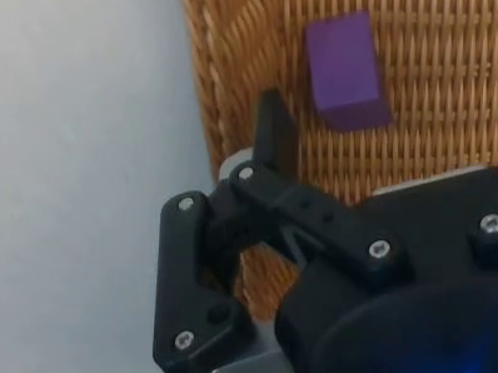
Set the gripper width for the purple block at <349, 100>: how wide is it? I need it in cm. 3.1 cm
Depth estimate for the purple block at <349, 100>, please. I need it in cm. 33.9 cm
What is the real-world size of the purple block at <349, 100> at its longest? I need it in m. 0.055 m
